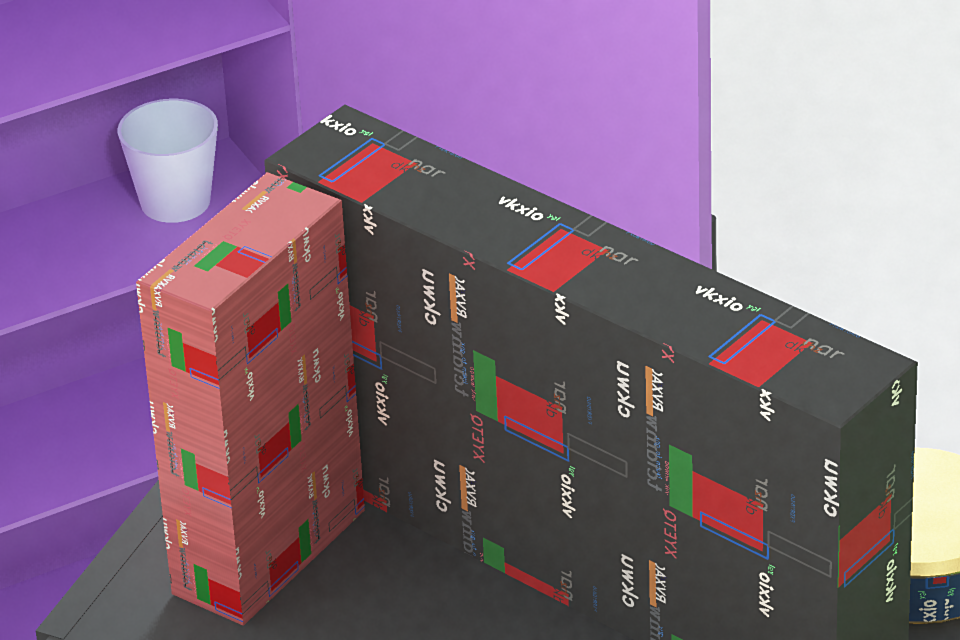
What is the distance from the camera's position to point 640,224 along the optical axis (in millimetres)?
3082

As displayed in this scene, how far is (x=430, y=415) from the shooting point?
1746 mm

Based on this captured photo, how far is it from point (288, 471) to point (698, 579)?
0.19 m

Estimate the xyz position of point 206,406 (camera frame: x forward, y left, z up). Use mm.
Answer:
(1680, 114, -36)

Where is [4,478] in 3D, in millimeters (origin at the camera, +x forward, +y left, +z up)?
(3482, 411, -137)

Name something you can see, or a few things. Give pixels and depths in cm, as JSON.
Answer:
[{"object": "box", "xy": [612, 407], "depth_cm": 166.0}]

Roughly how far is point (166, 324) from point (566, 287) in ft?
0.55

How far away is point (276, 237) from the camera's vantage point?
5.516 feet

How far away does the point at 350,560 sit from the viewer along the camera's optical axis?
1.78 meters

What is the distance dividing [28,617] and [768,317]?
2099mm

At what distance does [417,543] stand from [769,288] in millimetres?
2236

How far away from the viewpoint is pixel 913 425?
5.322ft

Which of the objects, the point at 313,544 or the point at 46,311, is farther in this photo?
the point at 46,311

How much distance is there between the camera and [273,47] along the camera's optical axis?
10.964 feet

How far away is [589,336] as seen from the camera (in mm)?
1646

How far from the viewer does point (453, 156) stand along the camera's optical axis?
5.667ft
